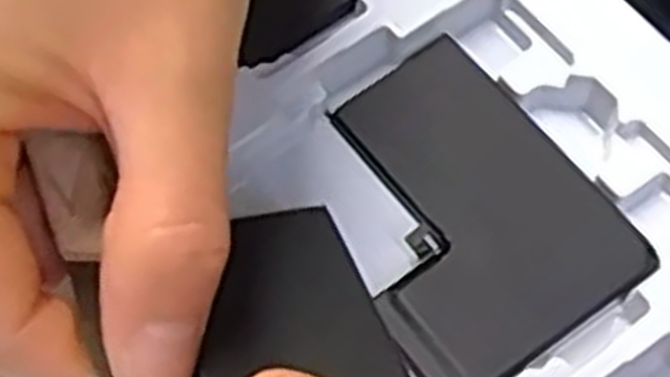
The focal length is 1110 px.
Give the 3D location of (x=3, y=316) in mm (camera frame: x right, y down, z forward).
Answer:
(-54, 21, 177)

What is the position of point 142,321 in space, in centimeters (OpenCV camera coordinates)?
(-3.1, 2.2, 17.8)

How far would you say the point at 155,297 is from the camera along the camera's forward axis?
0.18 metres

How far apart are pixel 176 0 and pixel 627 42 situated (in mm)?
127

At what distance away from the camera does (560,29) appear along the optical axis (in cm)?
27.2

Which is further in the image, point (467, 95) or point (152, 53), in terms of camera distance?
point (467, 95)

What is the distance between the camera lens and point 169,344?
0.18 metres

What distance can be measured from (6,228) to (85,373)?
2.8 cm

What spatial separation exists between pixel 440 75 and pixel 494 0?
23 millimetres

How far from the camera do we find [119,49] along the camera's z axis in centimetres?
17.8

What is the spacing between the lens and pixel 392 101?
27.4cm

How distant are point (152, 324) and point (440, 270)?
0.09m

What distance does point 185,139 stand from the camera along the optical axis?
178mm

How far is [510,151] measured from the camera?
0.874 ft

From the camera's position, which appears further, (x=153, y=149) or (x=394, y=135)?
(x=394, y=135)

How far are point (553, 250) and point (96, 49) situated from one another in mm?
120

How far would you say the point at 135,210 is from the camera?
0.17 meters

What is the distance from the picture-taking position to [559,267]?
25.0 centimetres

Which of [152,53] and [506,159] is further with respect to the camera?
[506,159]

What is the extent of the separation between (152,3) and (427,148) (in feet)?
0.34

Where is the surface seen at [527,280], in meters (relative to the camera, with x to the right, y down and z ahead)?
(0.043, 0.021, 0.248)
